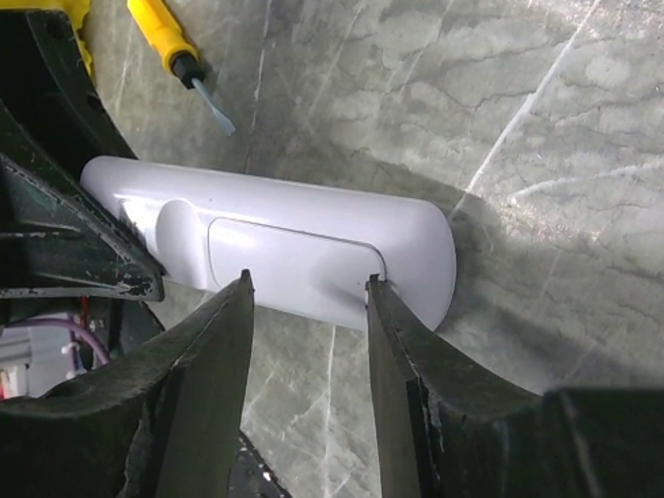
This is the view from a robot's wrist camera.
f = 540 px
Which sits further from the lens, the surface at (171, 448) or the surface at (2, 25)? surface at (2, 25)
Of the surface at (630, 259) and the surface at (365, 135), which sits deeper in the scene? surface at (365, 135)
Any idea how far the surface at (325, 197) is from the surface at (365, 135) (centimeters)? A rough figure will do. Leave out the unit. 4
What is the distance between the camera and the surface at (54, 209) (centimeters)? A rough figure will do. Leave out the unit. 19
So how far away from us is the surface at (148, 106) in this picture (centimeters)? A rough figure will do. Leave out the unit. 34
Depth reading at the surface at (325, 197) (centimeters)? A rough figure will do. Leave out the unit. 16
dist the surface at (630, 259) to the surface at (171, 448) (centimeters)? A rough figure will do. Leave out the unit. 11
